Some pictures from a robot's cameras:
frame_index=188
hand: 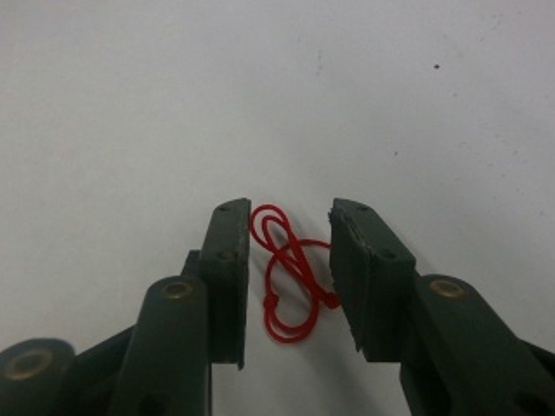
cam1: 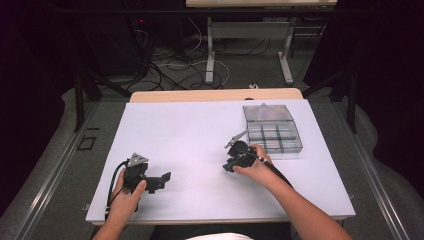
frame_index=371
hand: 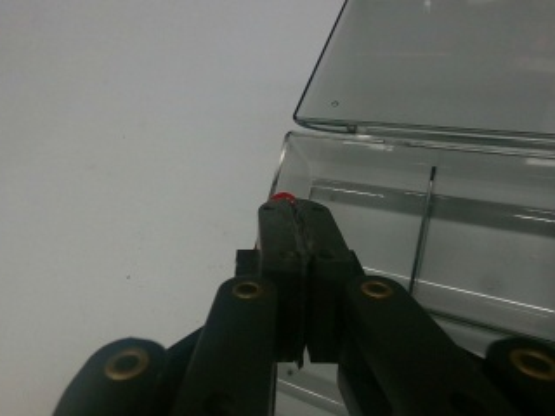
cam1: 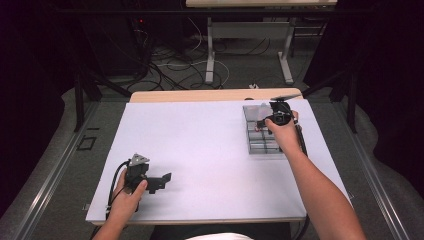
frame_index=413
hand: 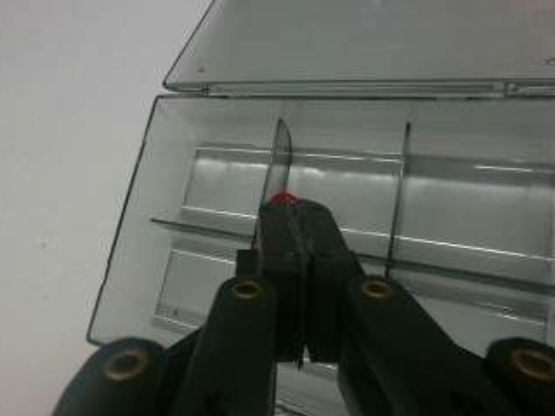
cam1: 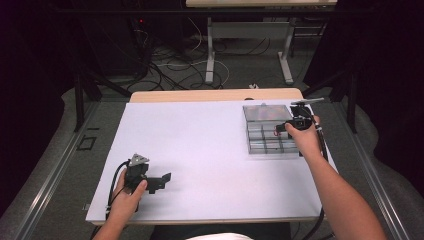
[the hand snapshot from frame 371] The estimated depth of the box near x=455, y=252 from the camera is 17.1 centimeters.
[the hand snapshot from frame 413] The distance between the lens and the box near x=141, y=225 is 18.4 centimeters.
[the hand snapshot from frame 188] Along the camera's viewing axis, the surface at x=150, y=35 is 14.3 centimeters out.
